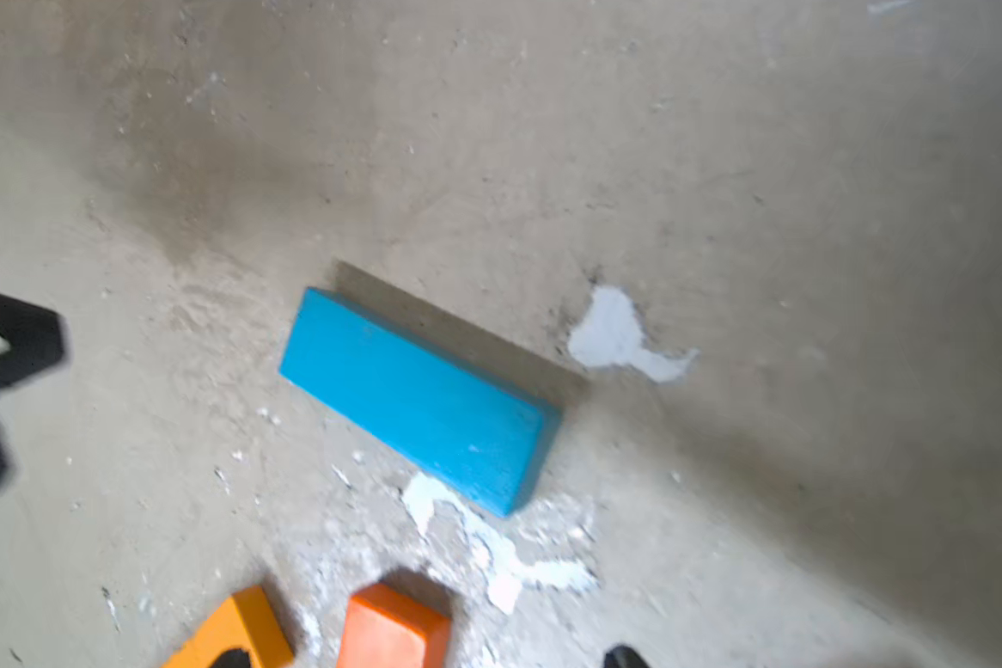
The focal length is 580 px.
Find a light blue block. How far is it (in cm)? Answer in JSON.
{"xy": [469, 429], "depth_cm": 15.6}
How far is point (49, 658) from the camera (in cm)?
27.7
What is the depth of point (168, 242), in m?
0.250
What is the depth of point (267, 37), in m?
0.226
